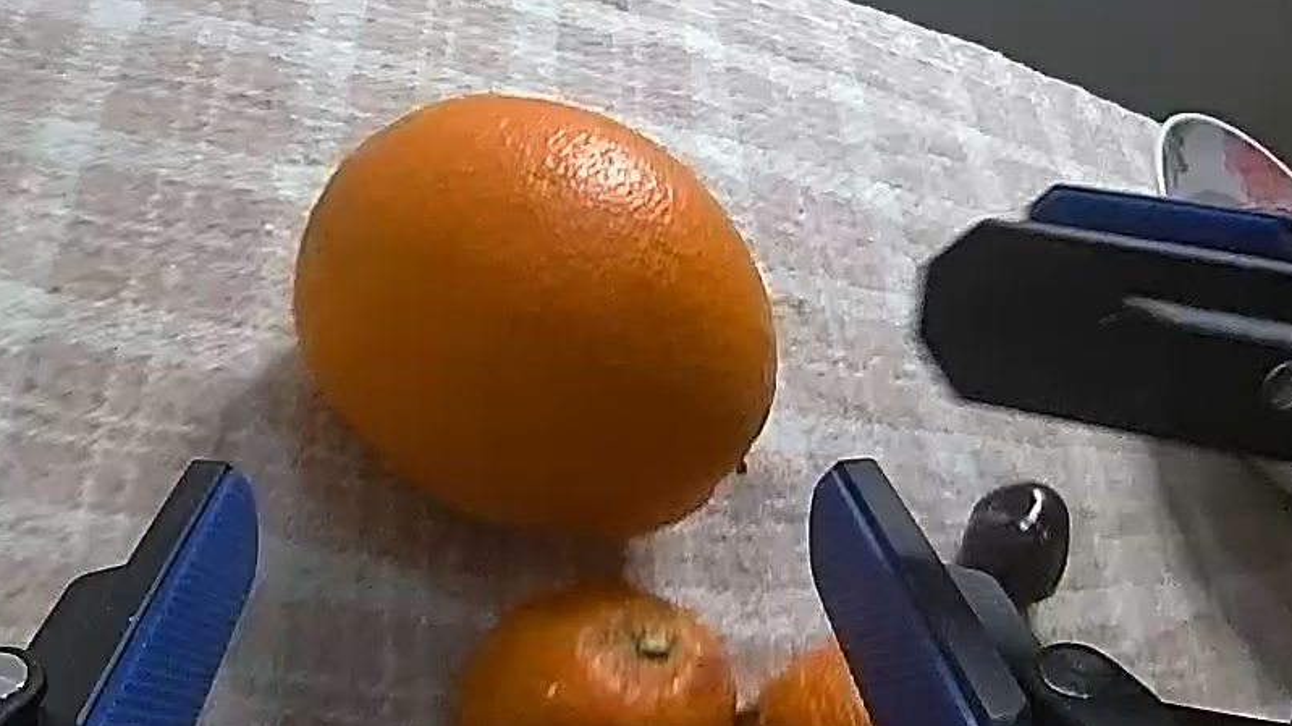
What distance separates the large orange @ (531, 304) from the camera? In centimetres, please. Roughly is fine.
13
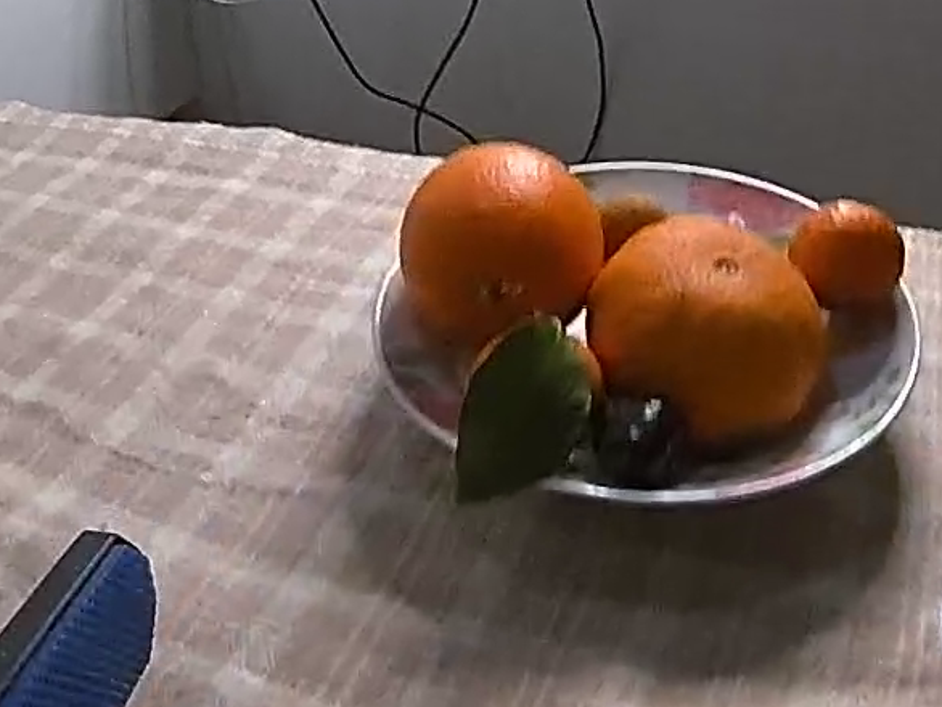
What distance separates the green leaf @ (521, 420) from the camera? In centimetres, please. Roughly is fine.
25
